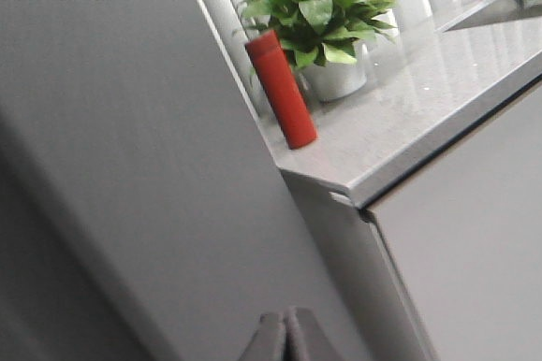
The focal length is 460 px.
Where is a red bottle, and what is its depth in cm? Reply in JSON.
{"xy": [281, 89], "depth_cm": 91.8}
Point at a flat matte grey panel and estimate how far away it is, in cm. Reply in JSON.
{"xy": [153, 169], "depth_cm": 54.0}
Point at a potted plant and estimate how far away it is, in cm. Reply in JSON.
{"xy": [317, 22], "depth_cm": 110.9}
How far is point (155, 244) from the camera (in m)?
0.552
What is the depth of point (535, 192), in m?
0.967
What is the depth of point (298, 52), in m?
1.136
